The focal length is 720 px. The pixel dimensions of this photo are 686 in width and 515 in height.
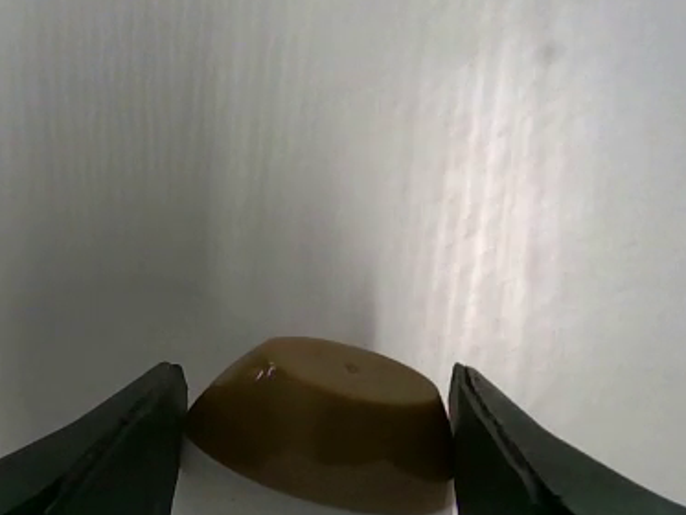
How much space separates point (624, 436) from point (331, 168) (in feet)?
0.387

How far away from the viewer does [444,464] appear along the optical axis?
0.450 ft

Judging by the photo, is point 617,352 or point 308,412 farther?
point 617,352

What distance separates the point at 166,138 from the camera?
201 mm

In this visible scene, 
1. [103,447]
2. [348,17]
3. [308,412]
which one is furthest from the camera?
[348,17]

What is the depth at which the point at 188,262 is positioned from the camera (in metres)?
0.205

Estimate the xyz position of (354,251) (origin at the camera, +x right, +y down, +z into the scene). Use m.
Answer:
(0.003, -0.002, 0.205)

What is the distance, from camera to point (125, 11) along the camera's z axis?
0.198 metres

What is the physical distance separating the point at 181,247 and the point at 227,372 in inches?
2.94

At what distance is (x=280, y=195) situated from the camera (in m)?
0.203

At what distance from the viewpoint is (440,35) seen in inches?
7.88

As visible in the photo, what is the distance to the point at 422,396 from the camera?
0.448 feet

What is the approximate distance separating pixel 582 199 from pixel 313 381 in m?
0.112

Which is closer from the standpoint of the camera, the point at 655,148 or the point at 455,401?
the point at 455,401

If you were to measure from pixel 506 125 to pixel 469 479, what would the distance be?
0.113m

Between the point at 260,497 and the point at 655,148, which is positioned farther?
the point at 655,148

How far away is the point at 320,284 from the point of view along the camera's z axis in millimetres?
206

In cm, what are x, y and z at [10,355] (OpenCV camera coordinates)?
(-9.6, 2.8, 20.6)

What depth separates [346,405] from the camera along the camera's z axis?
12.8 cm

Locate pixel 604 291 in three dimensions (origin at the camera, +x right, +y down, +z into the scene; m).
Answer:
(0.076, 0.010, 0.208)

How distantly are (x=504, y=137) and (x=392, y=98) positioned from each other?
33mm

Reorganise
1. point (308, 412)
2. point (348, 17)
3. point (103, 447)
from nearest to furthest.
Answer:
point (103, 447), point (308, 412), point (348, 17)

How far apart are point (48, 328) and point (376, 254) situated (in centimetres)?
9.6
